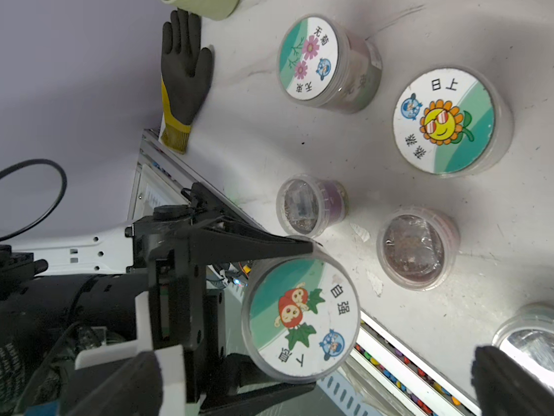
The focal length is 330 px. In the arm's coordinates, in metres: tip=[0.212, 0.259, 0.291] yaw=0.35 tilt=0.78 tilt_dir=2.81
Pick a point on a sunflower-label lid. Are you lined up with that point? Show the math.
Sunflower-label lid: pixel (443, 121)
Where the gripper would land if lowered straight down: (496, 235)
Gap right in the picture ≈ -0.022 m
Gap up in the picture ≈ 0.091 m
Picture right, in the arm's axes = (cos(yaw), sin(yaw)) = (cos(0.35), sin(0.35)) = (0.939, 0.343)
Picture up, in the arm's axes = (-sin(yaw), cos(yaw)) = (-0.343, 0.939)
Move = gap right * picture right + gap up * picture up = -0.022 * (0.939, 0.343) + 0.091 * (-0.343, 0.939) = (-0.052, 0.078) m
New position = tip + move = (0.212, 0.259) + (-0.052, 0.078) = (0.160, 0.337) m
Distance to move = sqrt((-0.052)^2 + 0.078^2) = 0.094 m
Lined up (within 0.02 m)? 0.094 >= 0.02, so no
